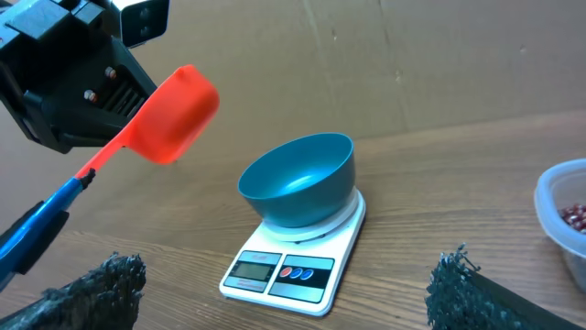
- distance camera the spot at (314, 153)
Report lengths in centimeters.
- 47.5 centimeters
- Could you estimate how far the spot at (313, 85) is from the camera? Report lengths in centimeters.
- 65.8 centimeters
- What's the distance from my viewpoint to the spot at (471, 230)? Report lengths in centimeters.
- 32.7 centimeters
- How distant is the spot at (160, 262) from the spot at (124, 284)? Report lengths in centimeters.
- 47.3 centimeters
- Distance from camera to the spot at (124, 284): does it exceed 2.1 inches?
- yes
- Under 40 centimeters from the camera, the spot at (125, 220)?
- no
